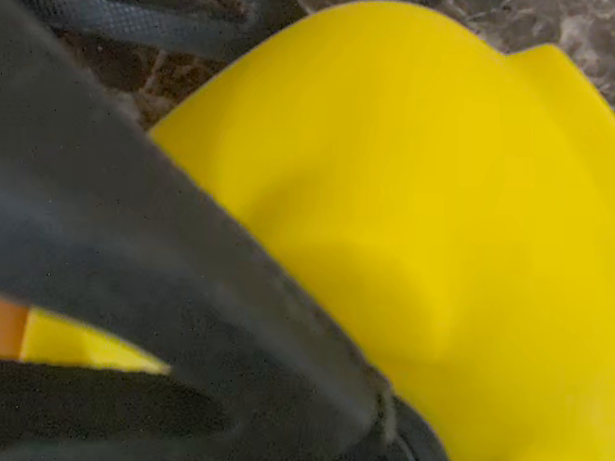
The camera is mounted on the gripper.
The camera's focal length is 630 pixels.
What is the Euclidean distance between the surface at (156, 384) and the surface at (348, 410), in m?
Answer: Around 0.022 metres
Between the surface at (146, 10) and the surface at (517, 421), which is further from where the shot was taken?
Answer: The surface at (146, 10)
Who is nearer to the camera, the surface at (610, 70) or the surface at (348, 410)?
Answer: The surface at (348, 410)
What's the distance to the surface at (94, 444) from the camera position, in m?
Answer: Around 0.068 metres
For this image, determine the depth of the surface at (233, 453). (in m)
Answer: Around 0.076 metres
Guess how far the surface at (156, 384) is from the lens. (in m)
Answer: Around 0.073 metres
